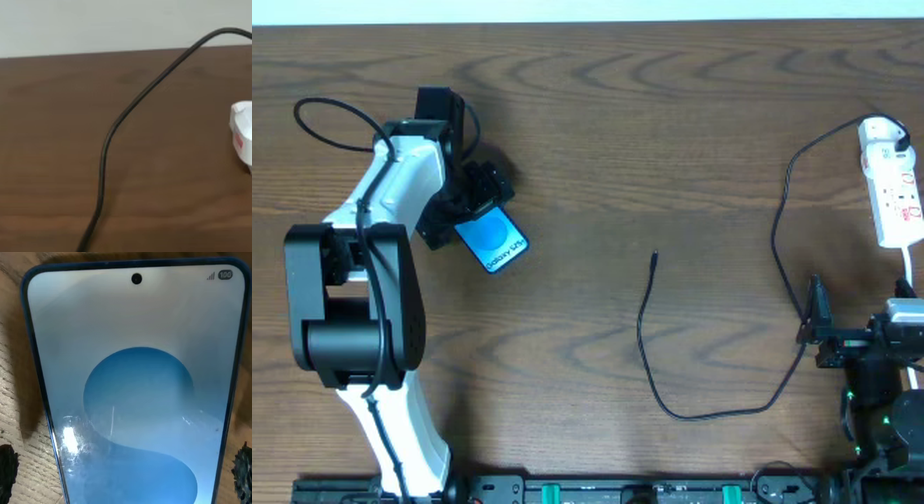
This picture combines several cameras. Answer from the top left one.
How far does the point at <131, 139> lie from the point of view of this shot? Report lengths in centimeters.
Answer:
42.5 cm
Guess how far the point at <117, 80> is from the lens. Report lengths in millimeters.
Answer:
537 mm
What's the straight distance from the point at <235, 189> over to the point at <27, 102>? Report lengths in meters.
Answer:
0.268 m
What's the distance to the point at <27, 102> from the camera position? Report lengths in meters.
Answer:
0.499 m
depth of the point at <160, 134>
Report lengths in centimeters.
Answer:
42.9 cm
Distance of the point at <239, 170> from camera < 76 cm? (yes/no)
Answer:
yes
